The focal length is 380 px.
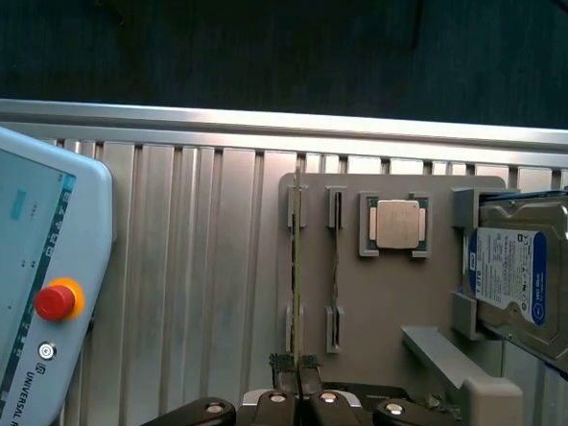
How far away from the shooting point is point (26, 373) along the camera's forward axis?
1.085ft

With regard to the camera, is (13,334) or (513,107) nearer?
(13,334)

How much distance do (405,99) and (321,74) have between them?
0.903ft

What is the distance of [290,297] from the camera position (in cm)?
35.5

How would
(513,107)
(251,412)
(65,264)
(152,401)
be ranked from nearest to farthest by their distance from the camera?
(251,412) → (65,264) → (152,401) → (513,107)

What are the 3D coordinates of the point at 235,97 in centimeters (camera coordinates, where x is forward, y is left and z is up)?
(120.7, 15.5, 36.9)

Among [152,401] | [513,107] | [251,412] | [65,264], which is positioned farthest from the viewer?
[513,107]

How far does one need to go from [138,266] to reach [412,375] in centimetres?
28.0

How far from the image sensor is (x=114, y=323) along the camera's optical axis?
14.38 inches

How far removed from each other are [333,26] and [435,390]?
1.153 meters

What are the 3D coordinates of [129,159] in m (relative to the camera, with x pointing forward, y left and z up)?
(0.367, 0.152, 0.052)

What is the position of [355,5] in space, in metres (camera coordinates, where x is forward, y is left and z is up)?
(1.217, -0.229, 0.666)

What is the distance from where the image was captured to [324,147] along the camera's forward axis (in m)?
0.363

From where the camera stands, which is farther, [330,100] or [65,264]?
[330,100]

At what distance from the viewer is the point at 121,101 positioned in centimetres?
121.4

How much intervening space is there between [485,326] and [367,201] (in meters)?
0.141

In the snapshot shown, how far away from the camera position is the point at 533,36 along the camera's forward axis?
1.211 m

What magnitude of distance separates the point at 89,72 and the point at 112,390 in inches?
45.83

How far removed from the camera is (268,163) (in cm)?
36.4

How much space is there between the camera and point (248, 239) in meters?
0.363

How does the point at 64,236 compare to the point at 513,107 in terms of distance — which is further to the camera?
the point at 513,107

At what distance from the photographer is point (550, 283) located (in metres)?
0.227

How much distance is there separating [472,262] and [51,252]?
37.0 cm
